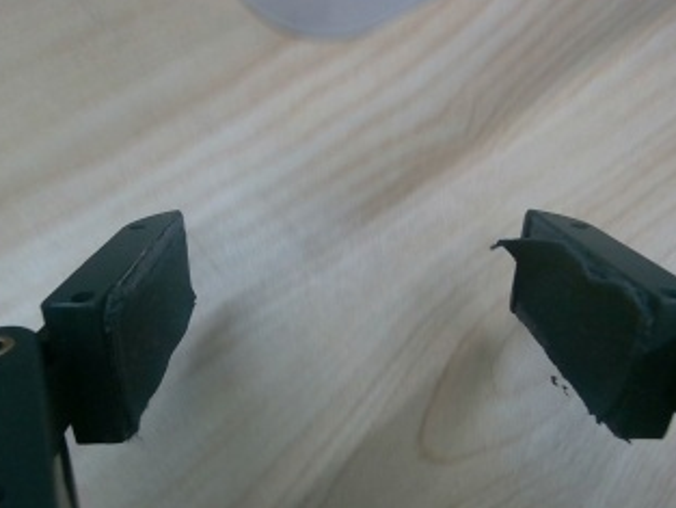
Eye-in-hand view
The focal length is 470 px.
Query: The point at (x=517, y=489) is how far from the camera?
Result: Estimated at 100 millimeters.
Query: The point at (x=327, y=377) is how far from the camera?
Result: Estimated at 108 millimeters.
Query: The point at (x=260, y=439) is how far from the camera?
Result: Estimated at 102 millimeters.
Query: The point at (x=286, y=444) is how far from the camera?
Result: Estimated at 101 millimeters.
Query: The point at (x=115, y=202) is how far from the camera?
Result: Estimated at 124 millimeters.
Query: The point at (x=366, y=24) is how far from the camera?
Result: Estimated at 155 millimeters.
